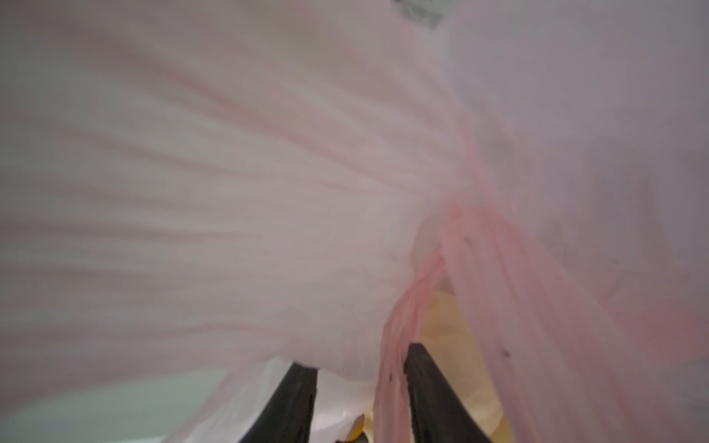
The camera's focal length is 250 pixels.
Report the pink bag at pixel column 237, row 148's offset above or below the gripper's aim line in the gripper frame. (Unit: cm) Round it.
Up 5 centimetres
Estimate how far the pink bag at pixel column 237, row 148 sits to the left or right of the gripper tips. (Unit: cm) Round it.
Left 9 centimetres
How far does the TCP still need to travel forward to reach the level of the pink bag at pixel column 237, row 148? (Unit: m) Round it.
About 0.12 metres
